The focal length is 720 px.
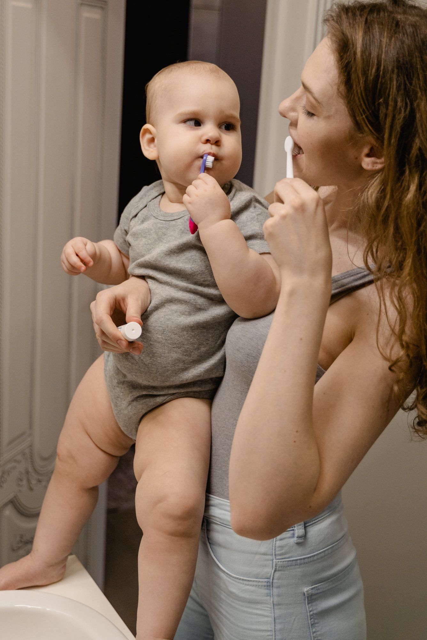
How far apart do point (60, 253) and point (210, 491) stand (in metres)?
1.09

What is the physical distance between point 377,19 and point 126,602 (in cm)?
211

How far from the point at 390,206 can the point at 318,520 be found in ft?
1.53

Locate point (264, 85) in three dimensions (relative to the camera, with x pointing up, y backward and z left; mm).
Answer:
(600, -1833, -131)

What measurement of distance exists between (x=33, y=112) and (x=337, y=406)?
1.21m

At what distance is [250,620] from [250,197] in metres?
0.63

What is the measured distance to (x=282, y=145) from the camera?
1.80 metres

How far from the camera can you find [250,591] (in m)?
1.05

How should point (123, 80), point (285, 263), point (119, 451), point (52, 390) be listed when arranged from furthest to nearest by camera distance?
1. point (123, 80)
2. point (52, 390)
3. point (119, 451)
4. point (285, 263)

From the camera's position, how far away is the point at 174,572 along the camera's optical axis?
1.07 m

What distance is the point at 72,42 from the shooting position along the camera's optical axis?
1.84 meters

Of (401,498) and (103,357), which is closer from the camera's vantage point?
(103,357)

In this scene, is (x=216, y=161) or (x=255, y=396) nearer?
(x=255, y=396)

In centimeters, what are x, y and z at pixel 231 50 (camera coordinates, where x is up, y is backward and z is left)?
(118, -312, -8)

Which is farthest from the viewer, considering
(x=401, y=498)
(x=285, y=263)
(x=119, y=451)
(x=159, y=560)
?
(x=401, y=498)

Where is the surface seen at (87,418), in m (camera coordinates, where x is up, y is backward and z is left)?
(-0.17, -1.26, 0.22)

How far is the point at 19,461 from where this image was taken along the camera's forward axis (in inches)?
77.1

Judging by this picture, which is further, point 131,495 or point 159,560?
point 131,495

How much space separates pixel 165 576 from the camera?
107 cm

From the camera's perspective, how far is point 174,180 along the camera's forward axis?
3.77 feet

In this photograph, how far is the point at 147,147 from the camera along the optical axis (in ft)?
3.86

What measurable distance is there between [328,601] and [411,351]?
0.41 meters

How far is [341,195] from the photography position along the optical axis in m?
1.08
